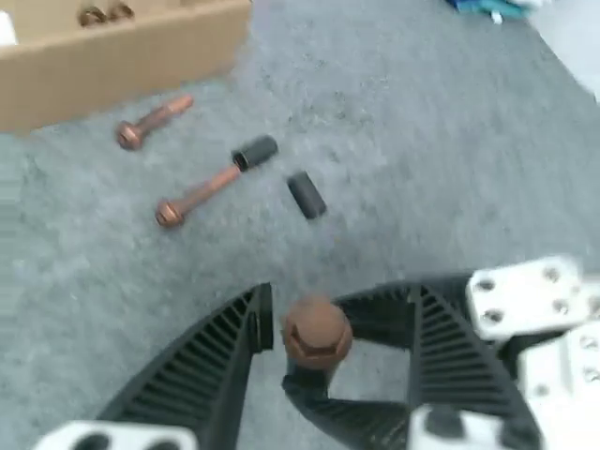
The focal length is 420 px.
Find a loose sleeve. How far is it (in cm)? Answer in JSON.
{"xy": [307, 196], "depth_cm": 32.6}
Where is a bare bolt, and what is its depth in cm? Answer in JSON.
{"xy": [155, 121], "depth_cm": 31.3}
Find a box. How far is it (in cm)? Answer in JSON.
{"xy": [123, 66], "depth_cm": 28.2}
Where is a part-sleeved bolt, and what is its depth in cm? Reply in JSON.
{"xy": [202, 192], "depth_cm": 30.1}
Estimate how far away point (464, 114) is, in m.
0.47
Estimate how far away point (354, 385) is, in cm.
28.8
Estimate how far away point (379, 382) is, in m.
0.29
